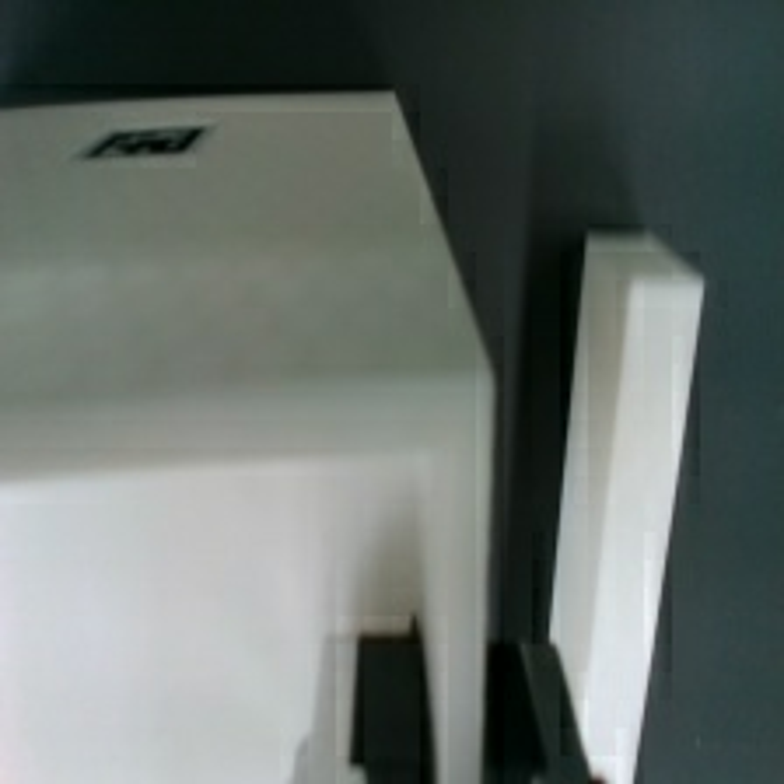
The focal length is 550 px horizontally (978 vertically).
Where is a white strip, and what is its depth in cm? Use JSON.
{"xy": [642, 306], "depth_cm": 15.2}
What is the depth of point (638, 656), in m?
0.177
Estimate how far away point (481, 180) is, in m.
0.170
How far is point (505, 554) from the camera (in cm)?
19.9
